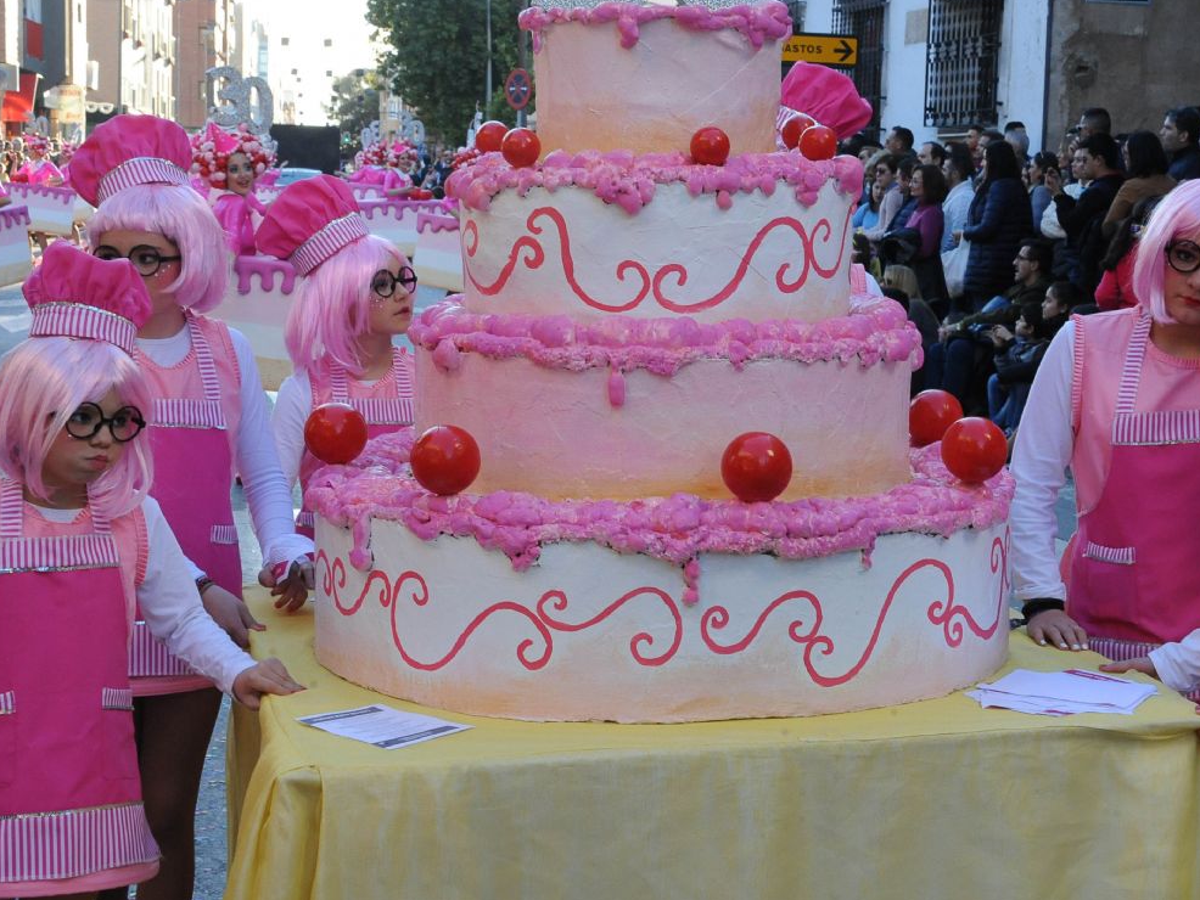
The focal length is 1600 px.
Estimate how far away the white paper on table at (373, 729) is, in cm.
289.1
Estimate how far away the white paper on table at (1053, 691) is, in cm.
314.8
